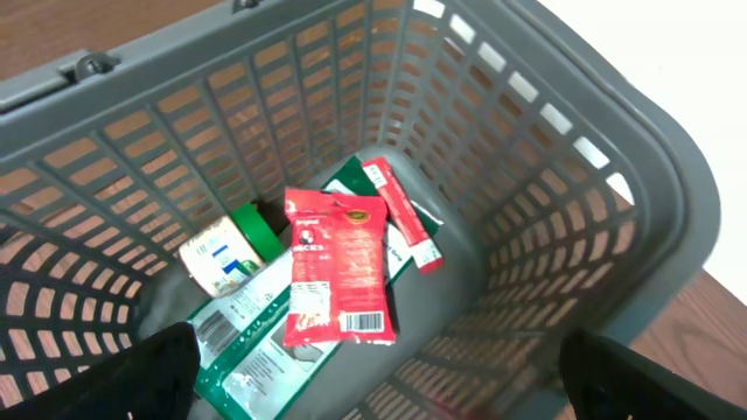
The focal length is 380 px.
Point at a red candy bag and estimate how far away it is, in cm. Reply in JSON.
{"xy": [339, 310], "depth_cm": 37.7}
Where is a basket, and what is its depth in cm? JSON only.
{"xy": [165, 130], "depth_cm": 26.4}
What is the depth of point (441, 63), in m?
0.341
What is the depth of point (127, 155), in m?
0.261
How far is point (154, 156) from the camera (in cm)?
27.7
